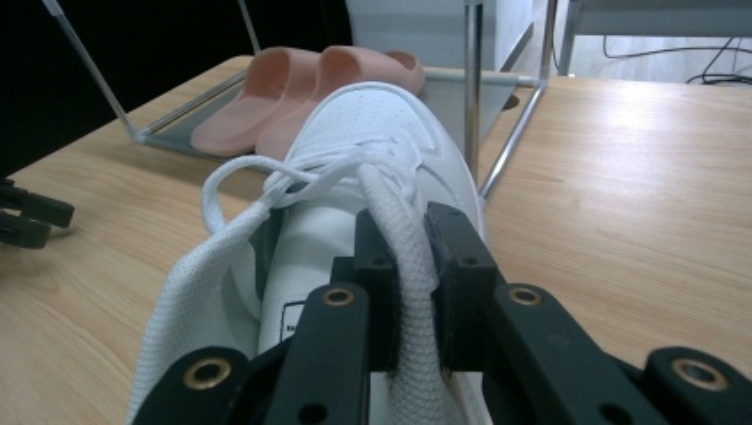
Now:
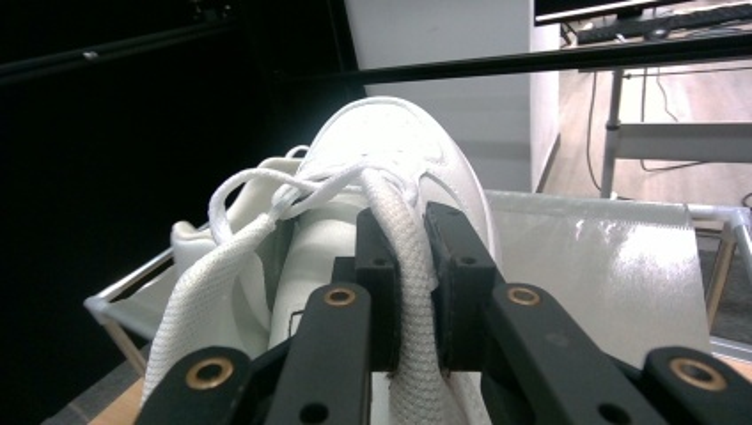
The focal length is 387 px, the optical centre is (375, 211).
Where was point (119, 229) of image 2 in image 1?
[80, 64]
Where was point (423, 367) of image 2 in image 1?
moved
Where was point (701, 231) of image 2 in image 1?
out of view
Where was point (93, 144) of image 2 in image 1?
out of view
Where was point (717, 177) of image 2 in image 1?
[671, 64]
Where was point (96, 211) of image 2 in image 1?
[53, 40]
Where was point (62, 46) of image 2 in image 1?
out of view
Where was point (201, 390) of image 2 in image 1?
on the gripper
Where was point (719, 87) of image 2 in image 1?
out of view
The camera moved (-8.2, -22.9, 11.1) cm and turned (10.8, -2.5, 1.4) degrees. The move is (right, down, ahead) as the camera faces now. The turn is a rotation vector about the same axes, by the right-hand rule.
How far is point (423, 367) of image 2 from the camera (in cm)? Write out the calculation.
Match in image 1: it moved, so can't triangulate
Depth: about 7.9 cm
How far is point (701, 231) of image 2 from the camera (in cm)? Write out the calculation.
Match in image 1: out of view, so can't triangulate
Depth: about 30.9 cm
